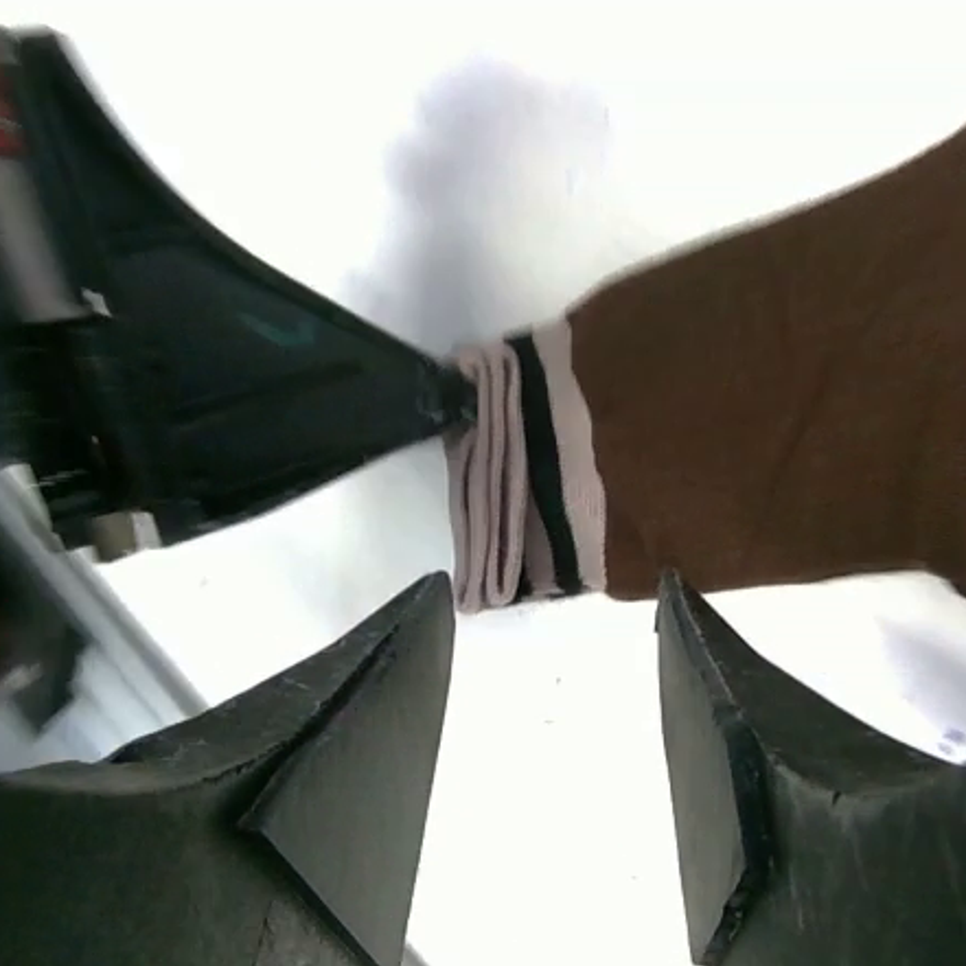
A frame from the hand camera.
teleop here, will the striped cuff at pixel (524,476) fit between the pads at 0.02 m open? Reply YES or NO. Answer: NO
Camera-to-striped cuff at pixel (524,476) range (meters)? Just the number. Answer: 0.228
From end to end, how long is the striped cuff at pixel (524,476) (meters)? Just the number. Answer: 0.071
